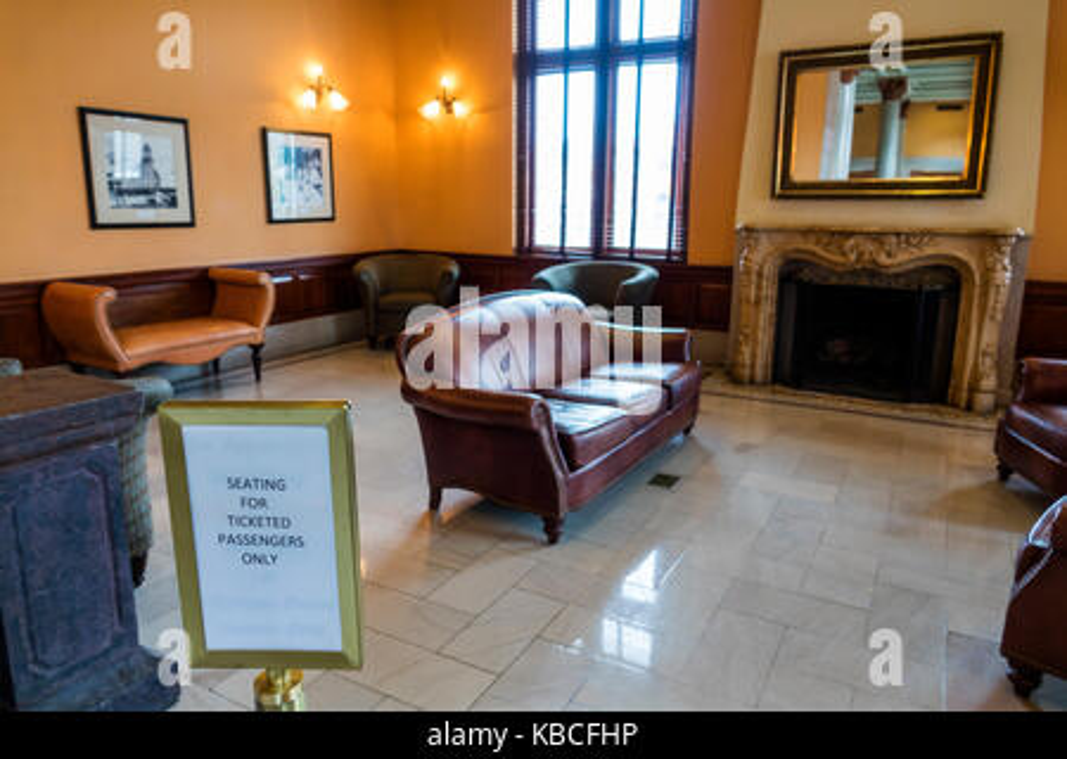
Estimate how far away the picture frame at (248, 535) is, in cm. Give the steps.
Opposite edges: (259, 400), (259, 668)
True size ≈ 38.0 cm
Apparent size = 668 − 400 = 268 px
Focal length ≈ 740 px
Depth = focal length × true size ÷ apparent size = 740 × 38.0 ÷ 268 = 104.9 cm
